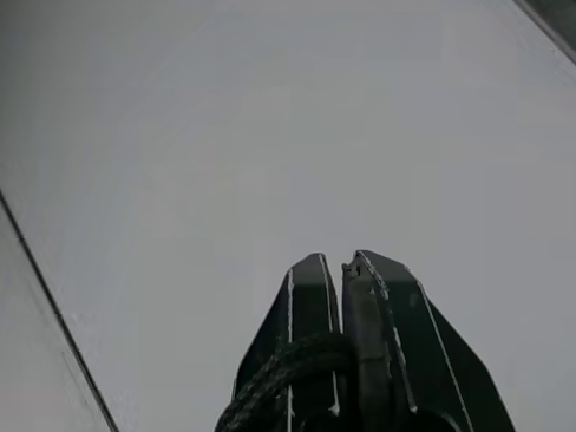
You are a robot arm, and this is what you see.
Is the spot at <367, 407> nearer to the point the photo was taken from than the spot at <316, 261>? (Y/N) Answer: Y
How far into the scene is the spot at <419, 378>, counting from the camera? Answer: Around 0.062 meters
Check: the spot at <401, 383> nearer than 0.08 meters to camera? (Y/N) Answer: Y
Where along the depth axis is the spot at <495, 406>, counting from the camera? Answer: Around 0.062 meters
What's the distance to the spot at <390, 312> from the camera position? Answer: Around 0.073 meters
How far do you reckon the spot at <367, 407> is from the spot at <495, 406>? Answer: Around 0.017 meters
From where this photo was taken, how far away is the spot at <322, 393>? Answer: Around 0.062 meters
